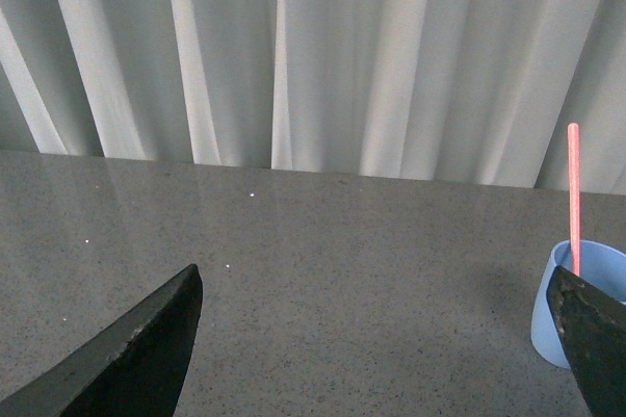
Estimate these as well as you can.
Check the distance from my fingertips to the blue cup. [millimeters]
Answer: 362 mm
